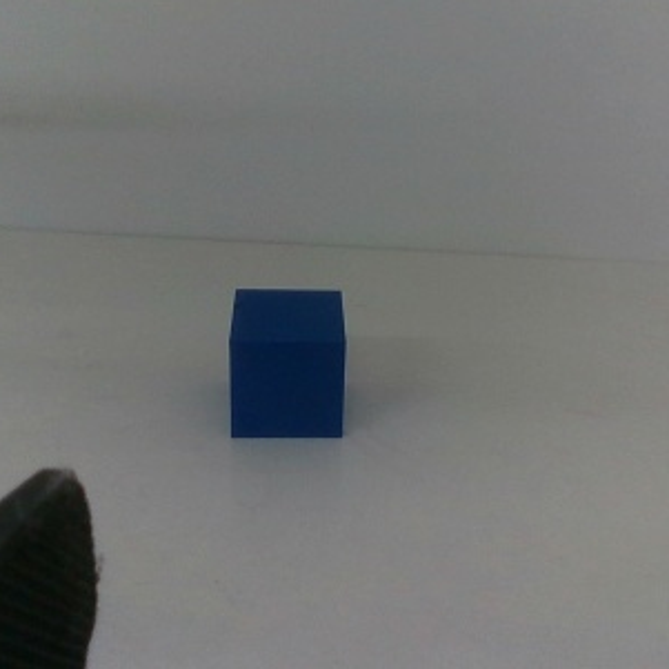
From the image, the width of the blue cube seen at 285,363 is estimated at 50 mm.
